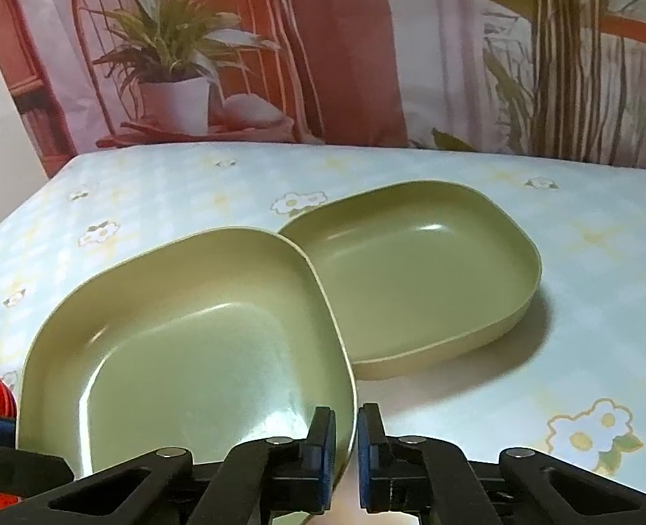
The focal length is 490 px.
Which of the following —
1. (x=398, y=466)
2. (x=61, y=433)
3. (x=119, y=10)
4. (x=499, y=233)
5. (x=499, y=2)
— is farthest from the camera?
(x=119, y=10)

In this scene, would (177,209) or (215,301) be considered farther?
(177,209)

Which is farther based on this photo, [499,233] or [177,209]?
[177,209]

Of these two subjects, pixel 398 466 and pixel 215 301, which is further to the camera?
pixel 215 301

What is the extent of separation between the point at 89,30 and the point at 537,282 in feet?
2.407

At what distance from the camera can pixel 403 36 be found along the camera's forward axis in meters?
0.466

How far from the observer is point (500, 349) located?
24.5cm

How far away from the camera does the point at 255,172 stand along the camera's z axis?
0.482 m

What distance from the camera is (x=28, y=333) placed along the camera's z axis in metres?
0.352

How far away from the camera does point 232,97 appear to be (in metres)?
0.619

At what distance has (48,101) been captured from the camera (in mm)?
819

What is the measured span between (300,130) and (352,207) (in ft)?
1.004

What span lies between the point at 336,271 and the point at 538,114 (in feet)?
0.926

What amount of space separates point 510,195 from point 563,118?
0.469 ft

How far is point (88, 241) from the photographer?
17.63 inches

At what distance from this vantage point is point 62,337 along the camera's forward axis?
0.200m

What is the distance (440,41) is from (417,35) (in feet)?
0.079

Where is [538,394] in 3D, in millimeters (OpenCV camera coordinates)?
(104, 63, 218)

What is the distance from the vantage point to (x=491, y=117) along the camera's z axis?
18.67 inches

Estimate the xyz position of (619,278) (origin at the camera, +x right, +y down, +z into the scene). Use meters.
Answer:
(0.180, 0.007, 0.266)

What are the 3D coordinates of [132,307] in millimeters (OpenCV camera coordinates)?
(-88, 20, 219)

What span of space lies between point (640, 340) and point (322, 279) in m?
0.194

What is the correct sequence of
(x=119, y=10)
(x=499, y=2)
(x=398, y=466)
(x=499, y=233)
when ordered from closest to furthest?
(x=398, y=466) < (x=499, y=233) < (x=499, y=2) < (x=119, y=10)
